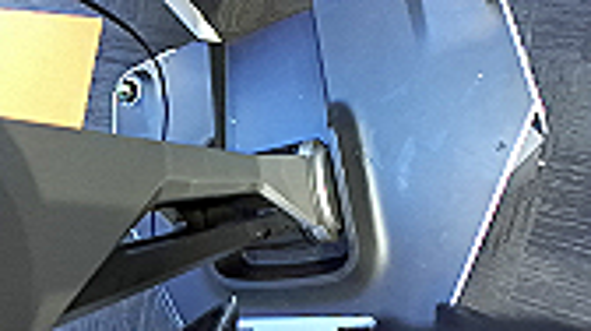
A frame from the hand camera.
Please report the distance between the lens and the spot at 110,160. Measure in cm. Round it. Number only.
Answer: 13
is the spot at 539,33 behind the spot at 297,265 depth-wise
True or false?
Answer: True
How far does the spot at 36,286 lie from the point of view of this shot, in cm? Round it. Number only.
Answer: 10
Where along the depth axis is the spot at 374,139, counting from the camera, in cm? Round it. Number only.
Answer: 40
Tell me if the spot at 420,54 is beyond 30 cm from the camera. True or false?
Answer: True
Estimate the distance that separates the spot at 539,33 and the spot at 36,286. Measure in cm. Round it. Number only.
Answer: 74
Depth estimate for the spot at 399,128, please. Measure in cm. Round it. Number only.
Answer: 39
